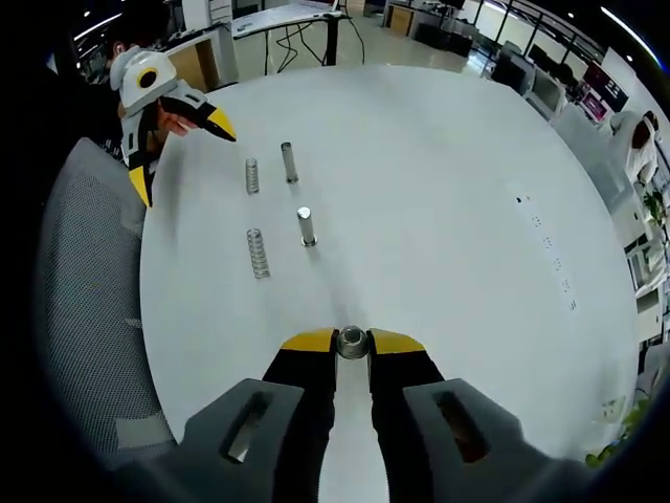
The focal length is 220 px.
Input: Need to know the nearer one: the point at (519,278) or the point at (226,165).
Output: point at (519,278)
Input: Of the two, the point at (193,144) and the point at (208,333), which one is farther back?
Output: point at (193,144)
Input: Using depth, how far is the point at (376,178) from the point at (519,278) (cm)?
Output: 25.6
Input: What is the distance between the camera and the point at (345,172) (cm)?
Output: 30.0
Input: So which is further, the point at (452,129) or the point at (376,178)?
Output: point at (452,129)
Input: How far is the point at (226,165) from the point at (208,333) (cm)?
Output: 24.2
